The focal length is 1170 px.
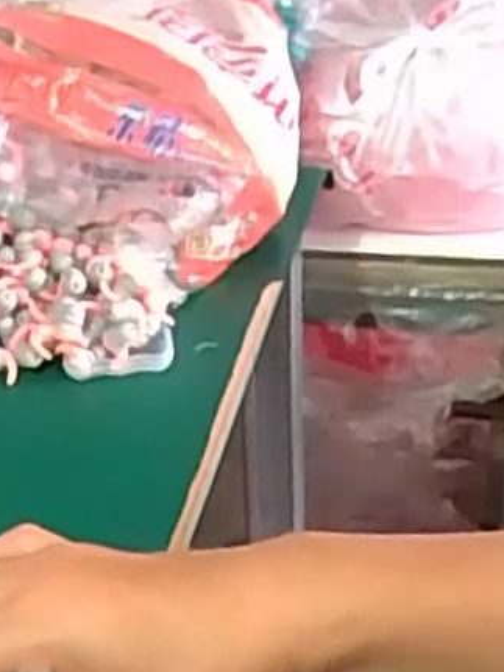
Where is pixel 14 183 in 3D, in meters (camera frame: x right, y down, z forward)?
(-0.131, -0.084, 0.642)

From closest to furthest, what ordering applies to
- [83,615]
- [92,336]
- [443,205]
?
1. [83,615]
2. [92,336]
3. [443,205]

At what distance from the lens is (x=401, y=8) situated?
88.2 centimetres

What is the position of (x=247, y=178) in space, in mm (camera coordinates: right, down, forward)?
(-3, -81, 618)

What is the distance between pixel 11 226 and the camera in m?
0.622

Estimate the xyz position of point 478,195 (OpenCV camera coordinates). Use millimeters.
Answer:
(147, -91, 803)

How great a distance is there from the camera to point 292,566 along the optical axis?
1.207 feet

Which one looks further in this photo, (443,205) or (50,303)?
(443,205)

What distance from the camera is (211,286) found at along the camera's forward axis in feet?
2.147

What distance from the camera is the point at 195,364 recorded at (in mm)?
602

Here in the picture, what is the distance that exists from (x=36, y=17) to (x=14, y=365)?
0.201 meters

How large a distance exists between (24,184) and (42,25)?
8.7cm

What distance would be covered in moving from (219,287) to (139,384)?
8.6 centimetres

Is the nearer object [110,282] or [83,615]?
[83,615]

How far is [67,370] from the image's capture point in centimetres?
58.2

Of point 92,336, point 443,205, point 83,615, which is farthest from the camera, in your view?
point 443,205

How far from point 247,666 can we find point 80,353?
0.267 metres

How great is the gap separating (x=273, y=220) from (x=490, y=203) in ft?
0.658

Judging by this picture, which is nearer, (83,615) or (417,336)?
(83,615)

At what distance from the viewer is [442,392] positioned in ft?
2.925

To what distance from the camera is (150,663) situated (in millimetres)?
335

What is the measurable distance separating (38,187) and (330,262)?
26.4 centimetres

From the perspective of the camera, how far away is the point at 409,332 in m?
0.855
